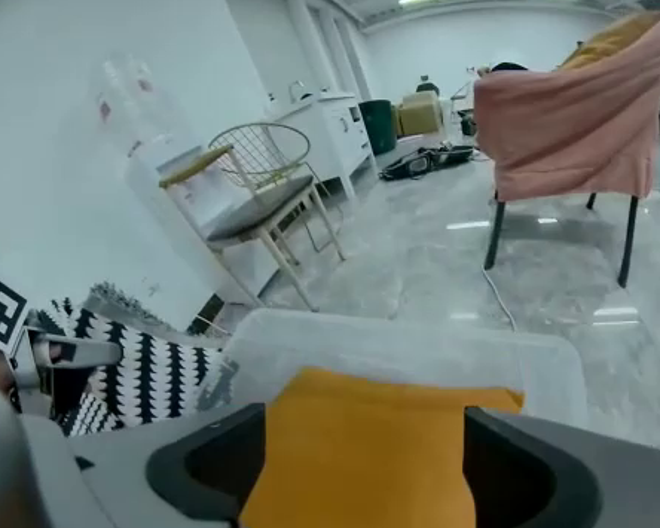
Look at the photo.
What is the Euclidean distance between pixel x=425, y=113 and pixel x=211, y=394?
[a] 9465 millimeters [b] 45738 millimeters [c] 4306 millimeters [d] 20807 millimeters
[c]
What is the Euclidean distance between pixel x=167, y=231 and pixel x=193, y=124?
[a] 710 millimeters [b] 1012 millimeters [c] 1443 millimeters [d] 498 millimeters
[a]
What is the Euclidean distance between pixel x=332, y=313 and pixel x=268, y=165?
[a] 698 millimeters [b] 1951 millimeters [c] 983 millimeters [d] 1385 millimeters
[d]
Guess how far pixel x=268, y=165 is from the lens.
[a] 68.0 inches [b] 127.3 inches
[a]
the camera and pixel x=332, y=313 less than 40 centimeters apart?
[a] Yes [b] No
[b]
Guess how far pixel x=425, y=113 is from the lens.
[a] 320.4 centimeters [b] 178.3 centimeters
[a]
